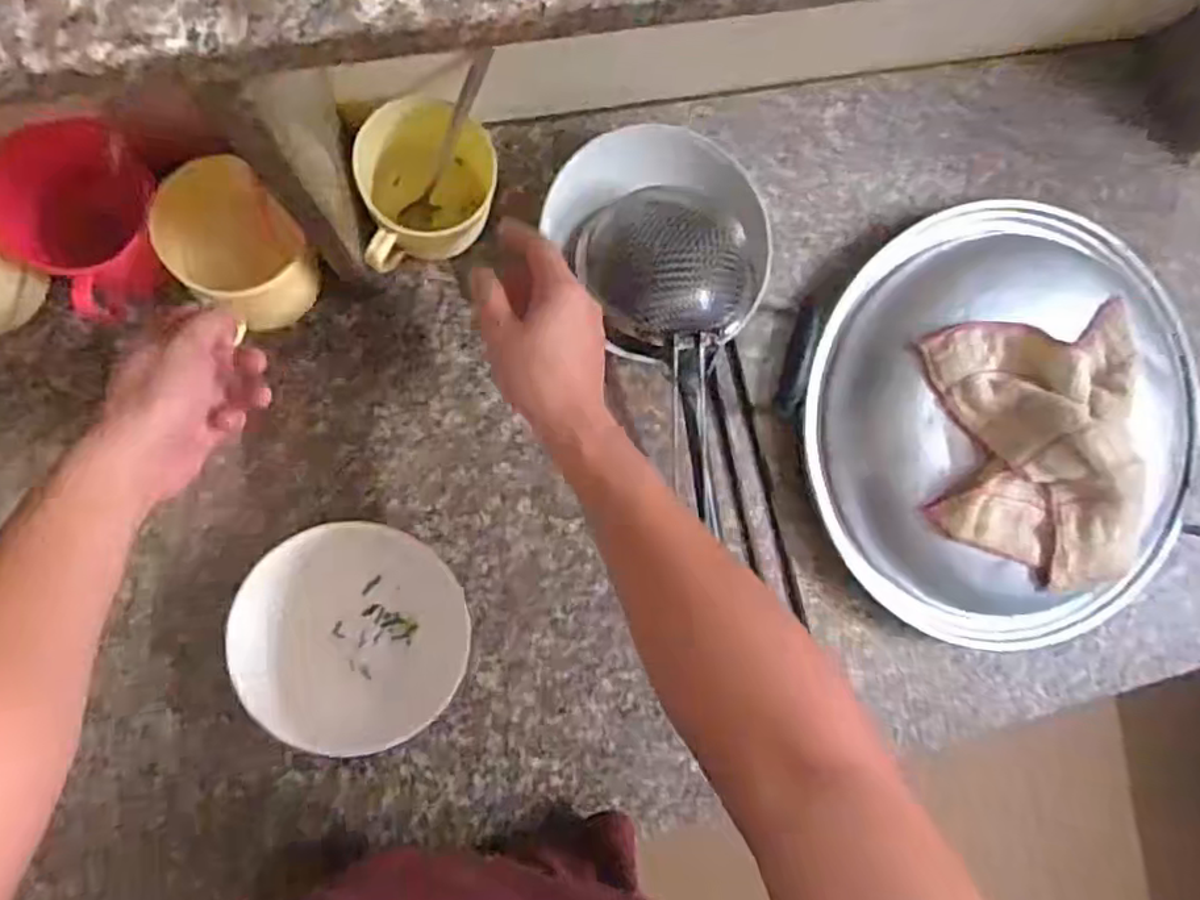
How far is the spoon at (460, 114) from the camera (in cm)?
58.0
